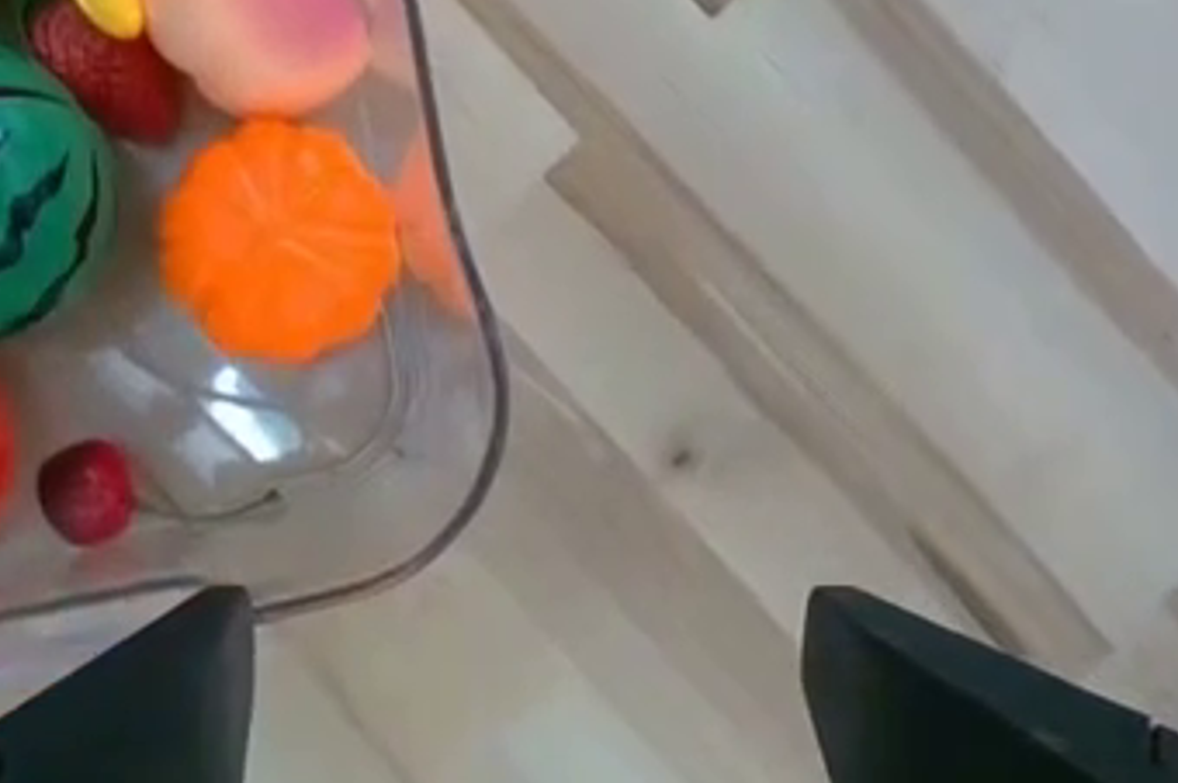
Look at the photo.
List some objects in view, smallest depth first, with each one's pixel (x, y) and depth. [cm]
orange toy pumpkin: [278, 240]; 23.2 cm
red toy strawberry: [84, 490]; 24.8 cm

